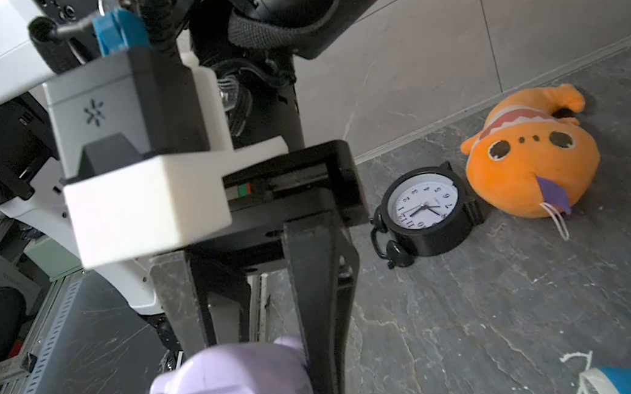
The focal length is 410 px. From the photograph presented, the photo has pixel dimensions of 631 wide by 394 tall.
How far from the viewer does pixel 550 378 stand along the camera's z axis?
389 mm

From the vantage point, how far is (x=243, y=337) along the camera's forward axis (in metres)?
0.205

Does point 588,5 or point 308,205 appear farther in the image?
point 588,5

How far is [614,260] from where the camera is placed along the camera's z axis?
0.426 m

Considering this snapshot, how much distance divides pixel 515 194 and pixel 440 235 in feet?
0.297

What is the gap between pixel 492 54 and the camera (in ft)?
2.171

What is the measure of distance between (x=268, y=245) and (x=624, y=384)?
294 millimetres

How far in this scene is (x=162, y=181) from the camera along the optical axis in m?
0.094

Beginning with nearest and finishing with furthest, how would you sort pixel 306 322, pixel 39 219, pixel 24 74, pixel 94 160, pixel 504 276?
pixel 94 160 → pixel 306 322 → pixel 24 74 → pixel 39 219 → pixel 504 276

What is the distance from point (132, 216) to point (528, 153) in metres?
0.426

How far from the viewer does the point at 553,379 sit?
1.271 ft

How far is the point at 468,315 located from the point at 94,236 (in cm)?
42.8

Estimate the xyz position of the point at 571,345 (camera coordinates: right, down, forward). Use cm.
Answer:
(22.2, 12.2, 39.8)

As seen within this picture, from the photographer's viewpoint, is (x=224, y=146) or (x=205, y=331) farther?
(x=205, y=331)

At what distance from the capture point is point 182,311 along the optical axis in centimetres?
17.3

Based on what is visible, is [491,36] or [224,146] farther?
[491,36]

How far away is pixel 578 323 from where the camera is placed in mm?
406

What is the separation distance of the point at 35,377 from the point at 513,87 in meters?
0.965

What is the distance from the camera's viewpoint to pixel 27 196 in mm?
339

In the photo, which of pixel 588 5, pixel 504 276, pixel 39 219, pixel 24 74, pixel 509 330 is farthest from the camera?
pixel 588 5

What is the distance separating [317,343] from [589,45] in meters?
0.699

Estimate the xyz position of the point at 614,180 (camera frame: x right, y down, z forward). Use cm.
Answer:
(31.2, -1.7, 47.5)

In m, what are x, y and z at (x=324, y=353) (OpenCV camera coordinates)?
(0.002, 0.055, 0.159)
